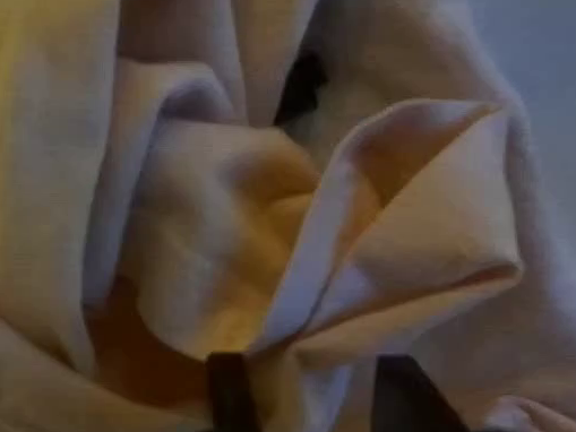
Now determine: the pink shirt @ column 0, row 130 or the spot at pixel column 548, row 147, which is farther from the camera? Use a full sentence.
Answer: Of the pink shirt @ column 0, row 130 and the spot at pixel column 548, row 147, the one with the larger depth is the spot at pixel column 548, row 147.
